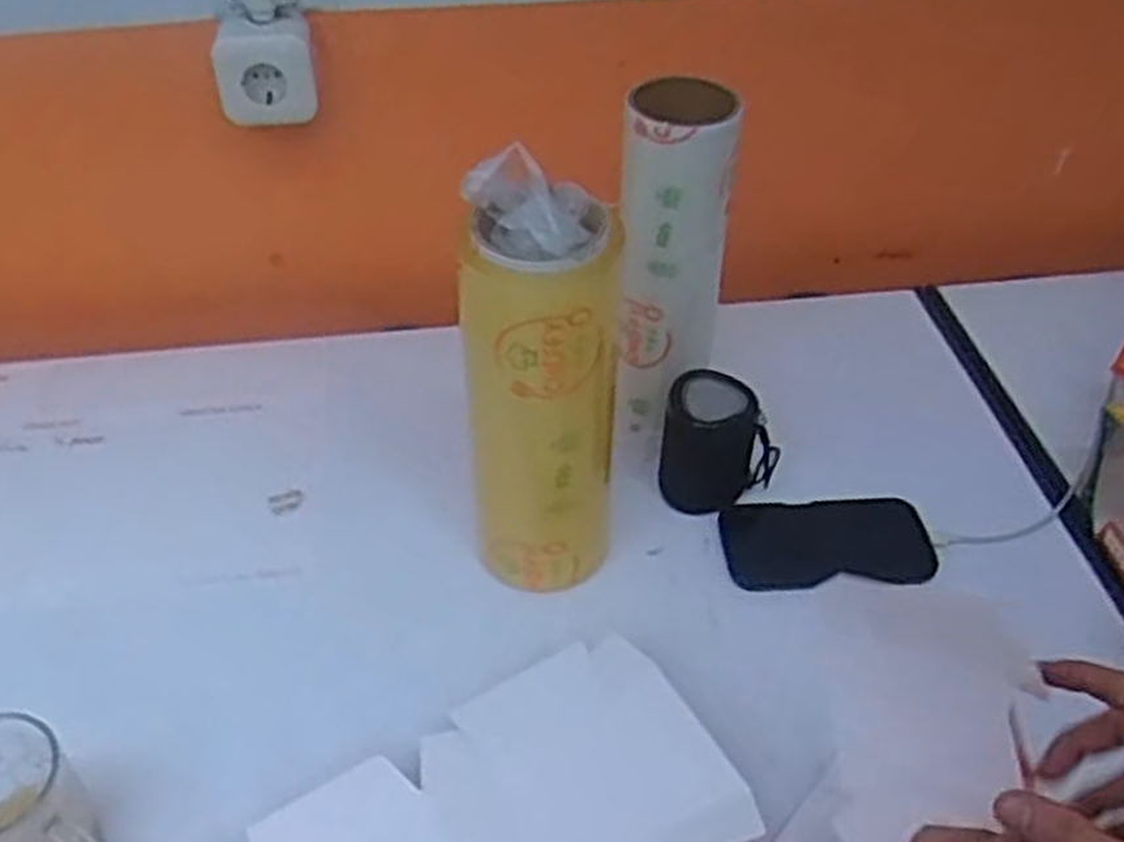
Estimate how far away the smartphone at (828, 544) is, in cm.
84.2
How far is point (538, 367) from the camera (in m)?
0.659
